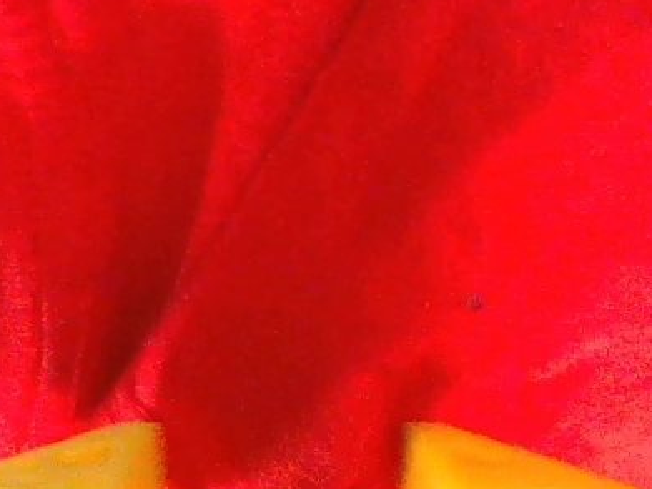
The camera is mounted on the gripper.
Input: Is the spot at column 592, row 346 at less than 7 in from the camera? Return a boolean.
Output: true
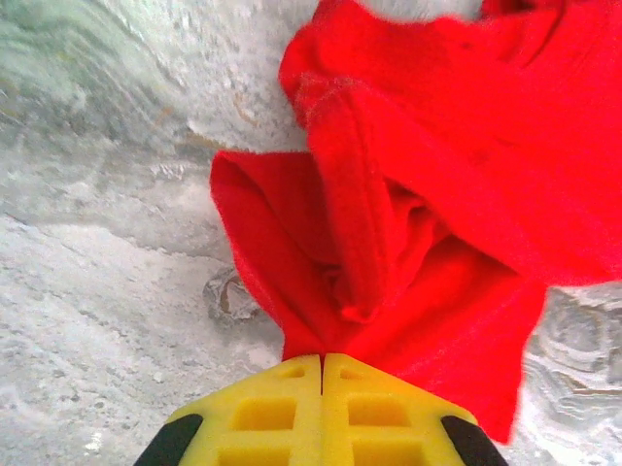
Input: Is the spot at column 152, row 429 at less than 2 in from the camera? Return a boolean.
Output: false
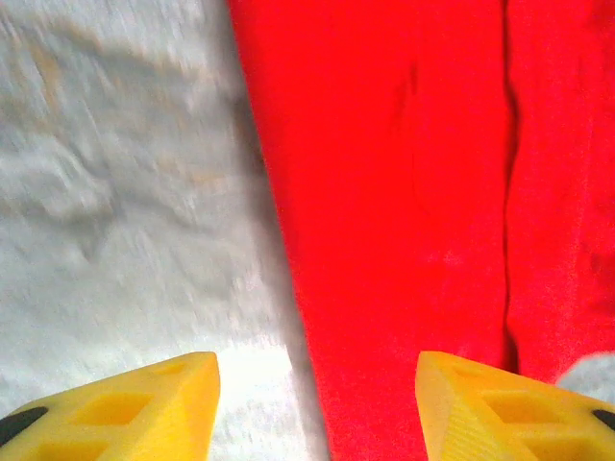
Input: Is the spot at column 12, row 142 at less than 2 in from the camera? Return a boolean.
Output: false
